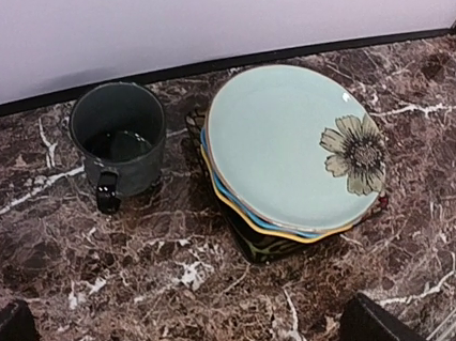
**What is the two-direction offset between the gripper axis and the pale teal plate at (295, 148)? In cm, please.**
right: 11.3; down: 7.9

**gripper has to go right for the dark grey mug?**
no

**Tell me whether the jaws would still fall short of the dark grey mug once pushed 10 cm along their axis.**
yes

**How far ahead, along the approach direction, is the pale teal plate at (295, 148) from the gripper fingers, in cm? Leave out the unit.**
26.2

